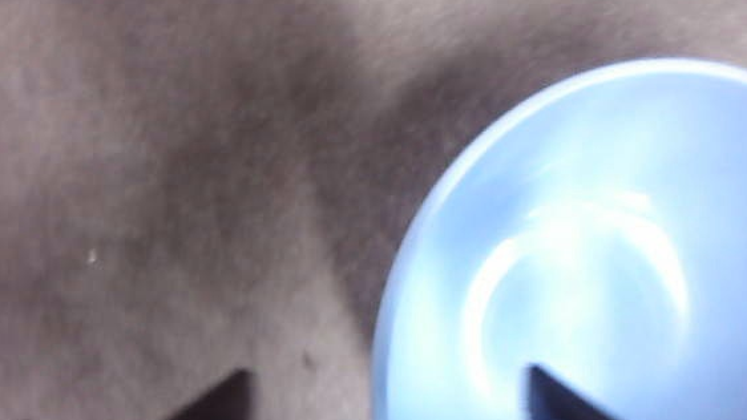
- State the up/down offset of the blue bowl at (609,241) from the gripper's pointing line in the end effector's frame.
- On the wrist cam picture, the blue bowl is away from where the fingers aim, vertically, by 0.9 centimeters up.
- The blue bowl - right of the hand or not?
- yes
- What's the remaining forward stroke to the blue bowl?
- The approach depth from the fingertips to the blue bowl is about 6.0 centimeters.
